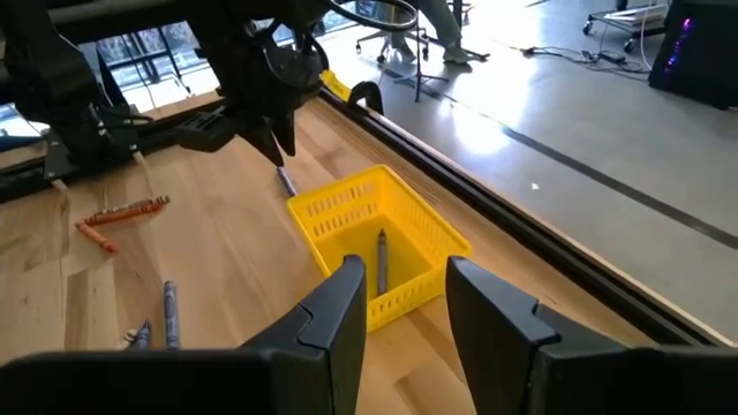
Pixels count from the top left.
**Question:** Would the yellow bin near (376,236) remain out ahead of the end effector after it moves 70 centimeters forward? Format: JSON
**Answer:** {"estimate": false}

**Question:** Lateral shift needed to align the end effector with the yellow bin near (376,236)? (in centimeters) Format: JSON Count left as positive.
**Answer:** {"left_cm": 1}

